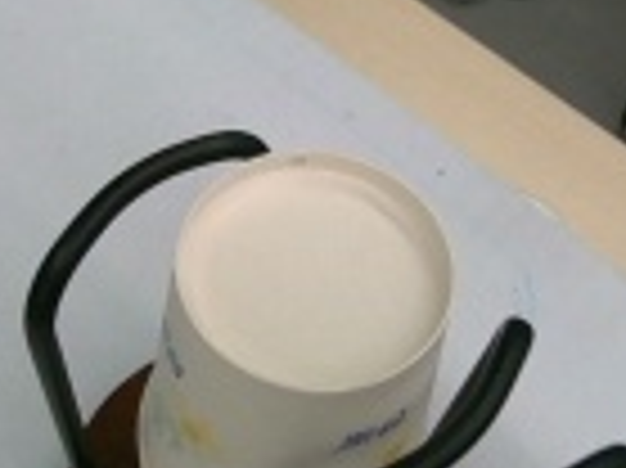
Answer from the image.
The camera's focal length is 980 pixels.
How far does the camera sit from the point at x=177, y=96?
(A) 21.9 inches (B) 15.1 inches (C) 10.5 inches (D) 7.2 inches
(B)
Would you say the point at x=461, y=339 sits under 29 inches away from the camera?
(A) No (B) Yes
(B)
What's the distance from my viewpoint to the point at x=443, y=380?
(A) 26.6 inches (B) 55.7 inches (C) 12.7 inches (D) 6.1 inches
(C)
What depth would a depth sensor at the camera report for the point at x=222, y=407?
(A) 12.9 inches (B) 7.2 inches (C) 23.3 inches (D) 4.0 inches
(B)
I want to know how far the point at x=515, y=425 is from the camera.
(A) 21.1 inches (B) 12.8 inches
(B)
What distance is the point at x=484, y=398 from the camera at?
(A) 4.6 inches (B) 7.0 inches
(B)
Depth to the point at x=83, y=137, please.
(A) 14.5 inches (B) 9.6 inches (C) 6.4 inches
(A)
Tell me how far it is between the point at x=222, y=407 and the point at x=443, y=380.
(A) 6.0 inches (B) 1.7 inches (C) 2.6 inches (D) 3.9 inches
(A)
